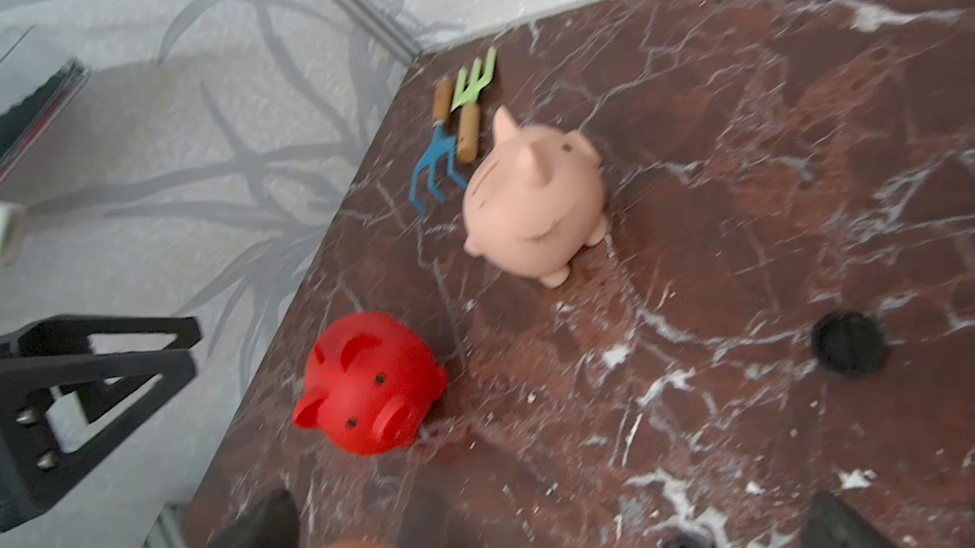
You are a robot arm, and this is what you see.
The estimated width of the red piggy bank at x=375, y=380 is 0.106 m.
In this image, the depth of the peach piggy bank at x=534, y=200 is roughly 0.368 m.
Relative to the camera, the red piggy bank at x=375, y=380 sits at a depth of 0.393 m.
